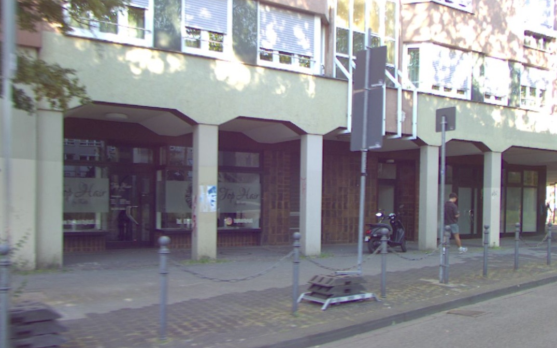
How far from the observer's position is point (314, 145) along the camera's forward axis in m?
13.7

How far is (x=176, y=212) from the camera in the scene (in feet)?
52.4

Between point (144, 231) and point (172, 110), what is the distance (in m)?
5.82

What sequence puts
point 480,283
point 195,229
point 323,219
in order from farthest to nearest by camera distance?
point 323,219, point 195,229, point 480,283

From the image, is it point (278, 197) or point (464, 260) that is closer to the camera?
point (464, 260)

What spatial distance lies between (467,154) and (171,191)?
13.0m

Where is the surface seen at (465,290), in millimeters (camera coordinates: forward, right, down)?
(8978, 3134, 1903)

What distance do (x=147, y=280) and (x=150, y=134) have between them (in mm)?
5871

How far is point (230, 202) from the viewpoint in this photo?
15041 mm

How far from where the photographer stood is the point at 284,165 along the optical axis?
16.2 meters

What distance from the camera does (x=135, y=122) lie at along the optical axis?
13.4 m

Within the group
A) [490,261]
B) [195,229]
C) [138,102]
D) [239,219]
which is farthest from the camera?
[239,219]

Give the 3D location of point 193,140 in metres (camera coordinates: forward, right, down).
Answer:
(11.89, -1.99, -0.74)

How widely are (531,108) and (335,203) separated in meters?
7.81

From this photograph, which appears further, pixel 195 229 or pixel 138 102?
pixel 195 229

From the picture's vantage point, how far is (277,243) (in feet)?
52.1

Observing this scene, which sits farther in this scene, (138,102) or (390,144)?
(390,144)

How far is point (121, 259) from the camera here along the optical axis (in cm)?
1123

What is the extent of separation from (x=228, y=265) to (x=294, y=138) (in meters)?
6.36

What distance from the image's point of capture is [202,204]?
11765 mm

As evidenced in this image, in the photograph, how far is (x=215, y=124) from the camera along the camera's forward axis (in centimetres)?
1420

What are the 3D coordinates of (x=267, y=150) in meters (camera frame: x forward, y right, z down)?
(15.79, -0.38, -0.66)

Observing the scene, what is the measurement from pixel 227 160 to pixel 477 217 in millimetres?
10873
